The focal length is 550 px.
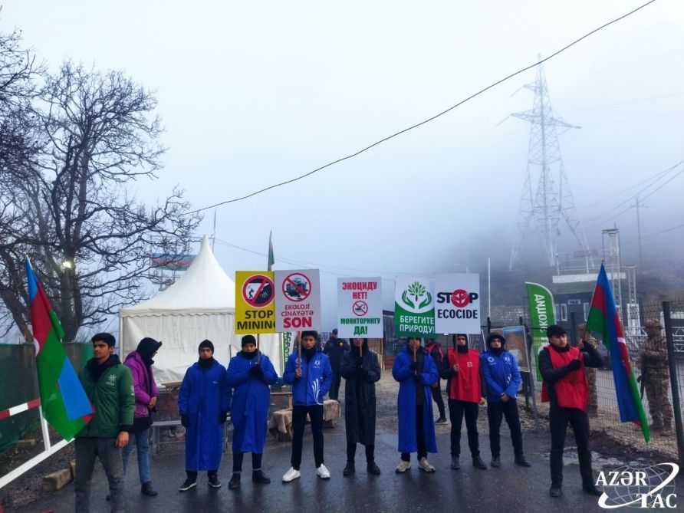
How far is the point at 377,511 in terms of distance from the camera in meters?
5.73

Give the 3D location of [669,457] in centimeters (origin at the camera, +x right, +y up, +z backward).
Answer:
(427, -262, -722)

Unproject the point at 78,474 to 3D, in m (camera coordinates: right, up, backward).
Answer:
(-2.52, -2.08, -5.29)

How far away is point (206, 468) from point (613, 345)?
16.8ft

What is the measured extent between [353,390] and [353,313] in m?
1.05

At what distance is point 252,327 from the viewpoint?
7.62 m

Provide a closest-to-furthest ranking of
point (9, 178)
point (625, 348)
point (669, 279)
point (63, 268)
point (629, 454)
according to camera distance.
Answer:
point (625, 348), point (629, 454), point (9, 178), point (63, 268), point (669, 279)

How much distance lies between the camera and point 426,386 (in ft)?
24.2

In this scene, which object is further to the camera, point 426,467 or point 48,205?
point 48,205

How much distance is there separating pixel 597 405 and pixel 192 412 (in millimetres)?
8497

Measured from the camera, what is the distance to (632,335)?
11352mm

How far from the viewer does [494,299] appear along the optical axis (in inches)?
2591

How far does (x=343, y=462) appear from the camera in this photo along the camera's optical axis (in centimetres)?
802

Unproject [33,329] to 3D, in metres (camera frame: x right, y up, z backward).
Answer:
(-2.80, -0.66, -5.03)

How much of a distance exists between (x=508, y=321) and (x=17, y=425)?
23.0m

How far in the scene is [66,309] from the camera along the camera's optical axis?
54.0 feet

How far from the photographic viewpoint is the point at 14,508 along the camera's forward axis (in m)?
6.45

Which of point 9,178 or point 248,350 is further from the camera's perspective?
point 9,178

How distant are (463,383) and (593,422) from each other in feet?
13.5

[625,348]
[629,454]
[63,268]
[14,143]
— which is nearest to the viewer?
[625,348]

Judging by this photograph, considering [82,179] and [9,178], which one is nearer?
[9,178]

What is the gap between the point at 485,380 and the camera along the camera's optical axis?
25.2 ft

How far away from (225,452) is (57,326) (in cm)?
482
